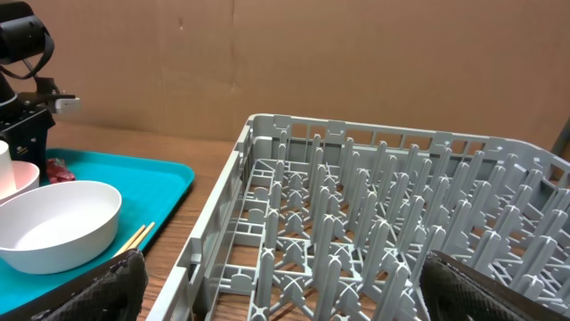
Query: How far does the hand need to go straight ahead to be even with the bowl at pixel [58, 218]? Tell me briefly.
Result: Something like 21.1 cm.
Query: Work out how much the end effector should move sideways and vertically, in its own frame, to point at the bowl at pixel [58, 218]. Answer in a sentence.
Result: You'd move 27.2 cm to the left and 13.8 cm down.
